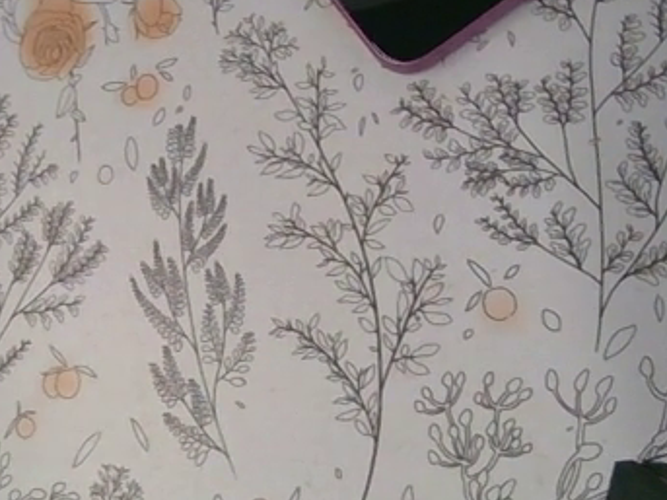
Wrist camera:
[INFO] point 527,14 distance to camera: 25.2 cm
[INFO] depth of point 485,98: 25.0 cm
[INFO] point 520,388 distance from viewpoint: 23.5 cm
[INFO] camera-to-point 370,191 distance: 25.1 cm
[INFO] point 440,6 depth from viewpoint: 24.8 cm
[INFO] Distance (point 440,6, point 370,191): 5.7 cm
